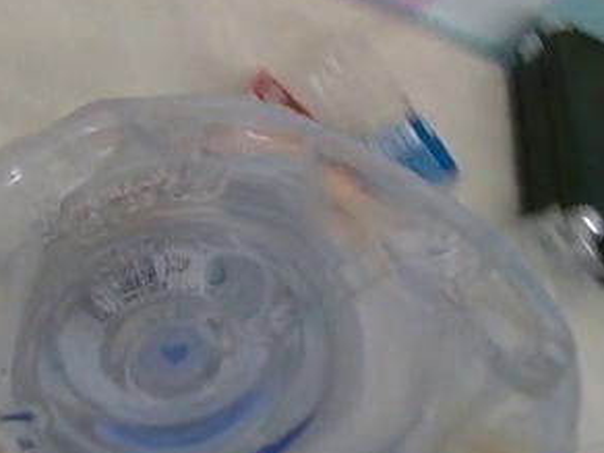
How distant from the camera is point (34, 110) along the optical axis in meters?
0.467

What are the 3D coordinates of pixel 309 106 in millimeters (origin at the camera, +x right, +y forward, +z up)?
(4, 539, 80)

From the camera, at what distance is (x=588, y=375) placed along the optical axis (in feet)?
1.975

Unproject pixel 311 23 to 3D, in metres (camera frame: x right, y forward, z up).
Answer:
(0.007, 0.625, 0.157)

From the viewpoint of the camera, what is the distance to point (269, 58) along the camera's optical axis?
584mm

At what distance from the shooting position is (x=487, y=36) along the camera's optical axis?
74.6 centimetres

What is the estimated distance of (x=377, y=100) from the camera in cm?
53.6

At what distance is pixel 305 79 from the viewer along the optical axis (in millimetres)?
538

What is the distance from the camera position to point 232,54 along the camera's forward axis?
56.8 cm

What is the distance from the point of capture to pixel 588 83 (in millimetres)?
648

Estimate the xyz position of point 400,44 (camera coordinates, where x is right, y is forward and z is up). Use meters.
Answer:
(0.079, 0.667, 0.149)

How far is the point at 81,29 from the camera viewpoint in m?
0.510
